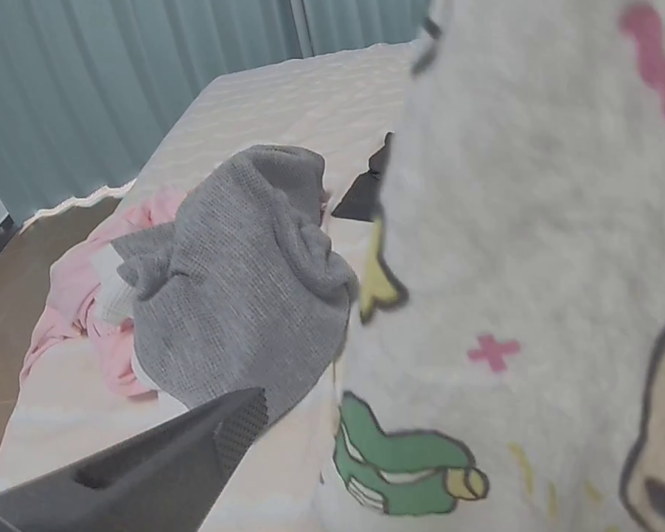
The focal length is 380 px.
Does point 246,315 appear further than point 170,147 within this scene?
No

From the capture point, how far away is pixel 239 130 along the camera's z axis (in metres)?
0.714

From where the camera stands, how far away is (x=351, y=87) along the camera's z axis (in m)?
0.762

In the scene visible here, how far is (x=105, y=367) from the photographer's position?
29.6 centimetres

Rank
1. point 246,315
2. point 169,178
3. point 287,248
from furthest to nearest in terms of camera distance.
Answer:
1. point 169,178
2. point 287,248
3. point 246,315

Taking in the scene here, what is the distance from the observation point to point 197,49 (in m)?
1.325

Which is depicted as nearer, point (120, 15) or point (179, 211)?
point (179, 211)

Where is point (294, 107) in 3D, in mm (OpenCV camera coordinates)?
(-86, -311, 735)

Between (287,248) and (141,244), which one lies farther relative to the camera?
(141,244)

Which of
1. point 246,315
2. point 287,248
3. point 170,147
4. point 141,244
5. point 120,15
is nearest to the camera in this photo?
point 246,315

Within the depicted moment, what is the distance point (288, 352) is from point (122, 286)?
4.92 inches

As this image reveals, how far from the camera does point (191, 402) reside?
0.252m

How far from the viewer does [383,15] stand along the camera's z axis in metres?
1.254

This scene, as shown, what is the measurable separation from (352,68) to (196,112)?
1.314 ft

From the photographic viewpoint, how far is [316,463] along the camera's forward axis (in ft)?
0.782

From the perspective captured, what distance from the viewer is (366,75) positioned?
0.815 m

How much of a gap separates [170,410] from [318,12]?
139.9cm

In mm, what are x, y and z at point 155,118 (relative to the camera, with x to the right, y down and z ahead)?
(-767, -580, 1518)

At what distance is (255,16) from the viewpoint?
4.058ft

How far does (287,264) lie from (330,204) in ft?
0.593

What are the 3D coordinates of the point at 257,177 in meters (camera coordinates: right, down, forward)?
(-0.058, -0.066, 0.291)

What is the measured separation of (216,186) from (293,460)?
7.71 inches

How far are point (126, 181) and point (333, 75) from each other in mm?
1293
